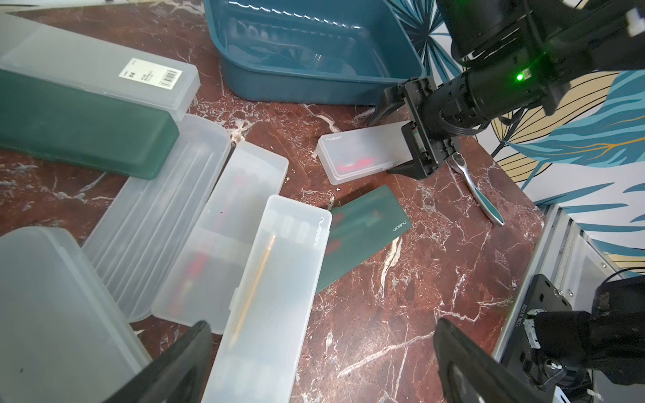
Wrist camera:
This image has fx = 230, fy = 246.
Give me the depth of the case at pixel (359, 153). 0.348 meters
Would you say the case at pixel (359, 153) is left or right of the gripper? right
